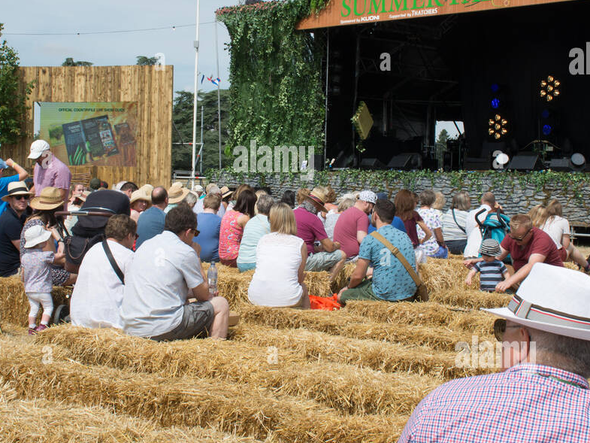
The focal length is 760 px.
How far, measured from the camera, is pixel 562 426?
2.12 m

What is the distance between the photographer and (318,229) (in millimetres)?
9106

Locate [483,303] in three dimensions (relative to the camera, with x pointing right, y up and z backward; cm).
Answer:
(192, -83, -784)

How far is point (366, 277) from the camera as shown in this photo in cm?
811

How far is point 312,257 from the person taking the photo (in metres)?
9.10

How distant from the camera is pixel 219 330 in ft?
19.2

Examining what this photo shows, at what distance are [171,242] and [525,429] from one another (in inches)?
153

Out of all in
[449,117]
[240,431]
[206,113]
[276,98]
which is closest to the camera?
[240,431]

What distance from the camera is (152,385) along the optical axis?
175 inches

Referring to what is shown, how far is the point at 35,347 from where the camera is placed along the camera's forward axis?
217 inches

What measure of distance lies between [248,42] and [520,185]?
28.2 feet

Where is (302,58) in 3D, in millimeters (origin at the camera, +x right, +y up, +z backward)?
(202, 4416, -20421)

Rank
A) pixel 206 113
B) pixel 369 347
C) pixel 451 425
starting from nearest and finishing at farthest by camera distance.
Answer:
pixel 451 425
pixel 369 347
pixel 206 113

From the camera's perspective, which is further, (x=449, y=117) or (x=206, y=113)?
(x=206, y=113)

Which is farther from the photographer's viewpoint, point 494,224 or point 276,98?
point 276,98

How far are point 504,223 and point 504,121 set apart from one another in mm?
14781

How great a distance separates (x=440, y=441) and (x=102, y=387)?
2864mm

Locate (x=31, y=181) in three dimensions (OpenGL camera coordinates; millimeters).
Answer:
(-4085, 618, -11664)

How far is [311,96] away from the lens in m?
20.4

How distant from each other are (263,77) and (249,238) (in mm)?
13004

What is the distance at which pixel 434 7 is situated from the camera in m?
17.8

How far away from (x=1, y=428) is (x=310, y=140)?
17261 mm

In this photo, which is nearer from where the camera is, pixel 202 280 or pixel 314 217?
pixel 202 280
